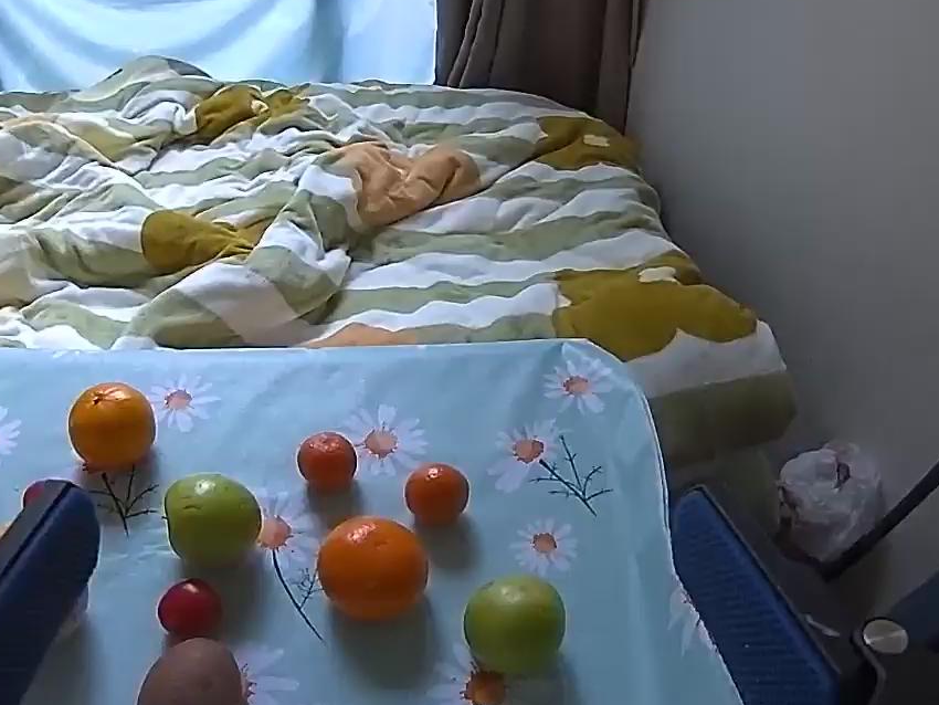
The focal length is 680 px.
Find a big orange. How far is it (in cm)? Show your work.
Position in the image: (370, 563)
Opposite edges: (317, 568), (428, 568)
Size in pixels = 428 - 317 = 111 px
True size ≈ 5.7 cm
Depth = focal length × true size / size in pixels = 680 × 5.7 / 111 = 34.9 cm
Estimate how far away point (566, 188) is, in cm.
104.5
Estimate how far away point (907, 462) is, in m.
0.613
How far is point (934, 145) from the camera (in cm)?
56.3
